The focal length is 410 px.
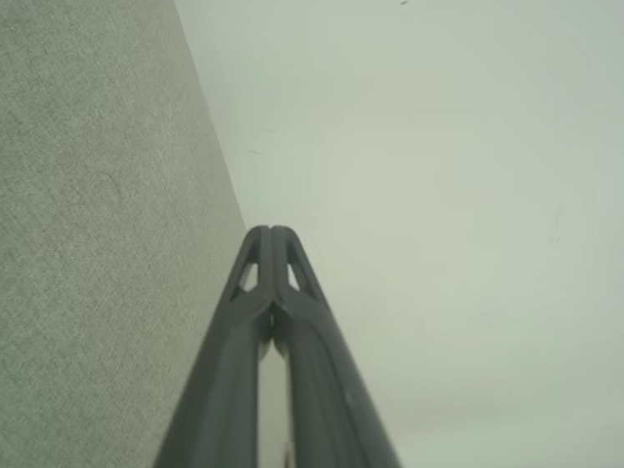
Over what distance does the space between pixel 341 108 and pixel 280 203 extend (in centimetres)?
19.4

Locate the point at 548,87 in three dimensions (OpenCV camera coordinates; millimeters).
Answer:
(339, -212, 614)

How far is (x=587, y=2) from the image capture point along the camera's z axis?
54.6cm

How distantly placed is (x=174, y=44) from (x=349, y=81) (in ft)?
1.00

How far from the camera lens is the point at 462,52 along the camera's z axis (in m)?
0.58

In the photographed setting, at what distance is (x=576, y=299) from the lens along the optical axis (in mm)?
862

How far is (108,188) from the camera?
208 millimetres

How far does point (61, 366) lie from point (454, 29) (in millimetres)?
601

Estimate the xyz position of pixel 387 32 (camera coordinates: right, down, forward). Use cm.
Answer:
(10.2, -27.6, 55.6)

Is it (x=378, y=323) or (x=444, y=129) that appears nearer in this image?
(x=444, y=129)

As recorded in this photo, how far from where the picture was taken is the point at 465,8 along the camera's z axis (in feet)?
1.79

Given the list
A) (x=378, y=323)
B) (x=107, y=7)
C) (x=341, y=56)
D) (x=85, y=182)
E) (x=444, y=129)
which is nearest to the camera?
(x=85, y=182)

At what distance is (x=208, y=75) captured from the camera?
569 mm

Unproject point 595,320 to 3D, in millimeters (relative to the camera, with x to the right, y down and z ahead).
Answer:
(563, 173, 870)

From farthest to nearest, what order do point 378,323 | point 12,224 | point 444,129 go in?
point 378,323 > point 444,129 > point 12,224

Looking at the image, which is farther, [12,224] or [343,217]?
[343,217]

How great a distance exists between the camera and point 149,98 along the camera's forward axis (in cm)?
27.6

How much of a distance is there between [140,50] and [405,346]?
858 millimetres

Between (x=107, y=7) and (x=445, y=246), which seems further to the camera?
(x=445, y=246)

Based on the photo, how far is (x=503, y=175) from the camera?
702 millimetres

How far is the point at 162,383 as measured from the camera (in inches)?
9.83

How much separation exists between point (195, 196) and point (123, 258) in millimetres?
138

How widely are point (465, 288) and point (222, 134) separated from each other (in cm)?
56.9
